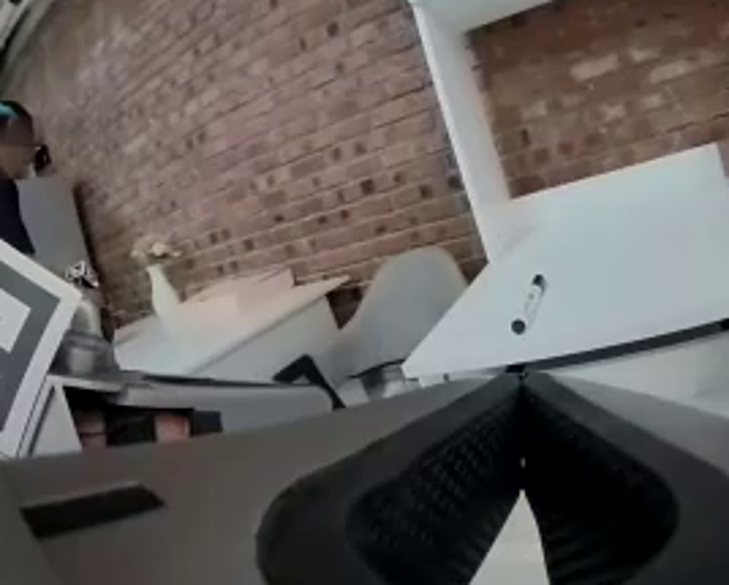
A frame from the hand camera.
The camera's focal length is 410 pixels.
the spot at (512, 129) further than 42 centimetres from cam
Yes
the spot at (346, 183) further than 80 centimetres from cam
Yes
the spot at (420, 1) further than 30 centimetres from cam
Yes
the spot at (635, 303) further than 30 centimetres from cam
Yes
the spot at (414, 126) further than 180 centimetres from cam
No
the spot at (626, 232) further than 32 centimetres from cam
Yes
